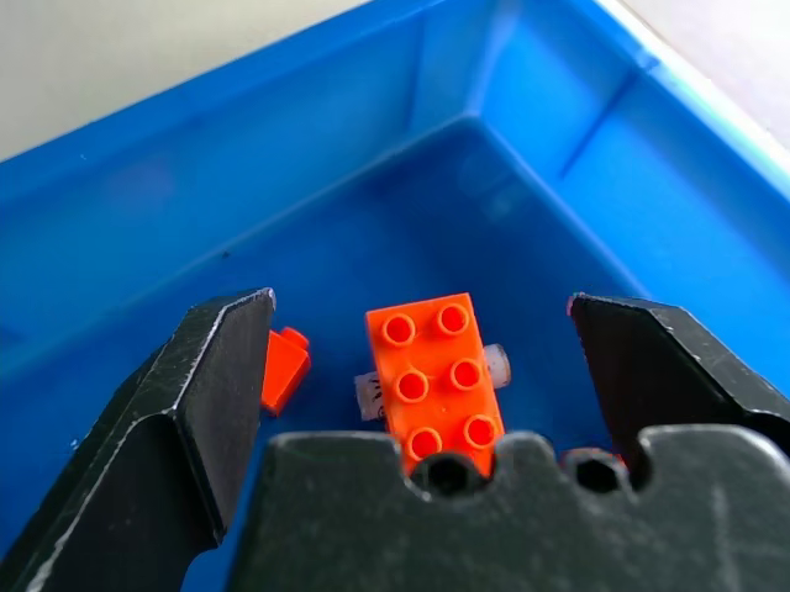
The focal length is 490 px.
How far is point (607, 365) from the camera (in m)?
0.087
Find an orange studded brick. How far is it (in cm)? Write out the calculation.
Position in the image: (433, 375)
Opposite edges: (383, 403), (492, 381)
Span in the image = sqrt((492 - 383)^2 + (403 - 381)^2) = 111 px
Real span ≈ 3.1 cm
Depth = focal length * real span / span in the image = 490 * 3.1 / 111 = 13.7 cm
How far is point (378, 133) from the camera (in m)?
0.187
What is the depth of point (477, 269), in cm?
19.3
